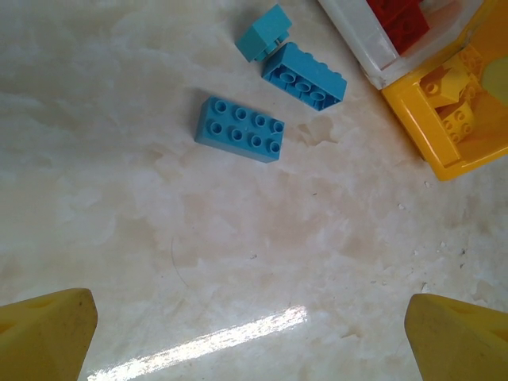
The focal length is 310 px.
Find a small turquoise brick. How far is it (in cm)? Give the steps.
Pixel: (264, 32)
Opposite edges: (253, 22), (276, 46)
Size in the image = √((276 − 253)² + (46 − 22)²) = 33 px
Real size ≈ 2.5 cm
Distance from the camera = focal length × real size / size in the image = 310 × 2.5 / 33 = 23.5 cm
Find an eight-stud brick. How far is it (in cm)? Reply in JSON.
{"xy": [240, 129], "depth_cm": 22.7}
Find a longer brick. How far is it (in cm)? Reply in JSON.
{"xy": [304, 75], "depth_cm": 24.4}
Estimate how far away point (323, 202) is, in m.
0.29
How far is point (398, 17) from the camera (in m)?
0.29
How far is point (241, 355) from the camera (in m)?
0.24
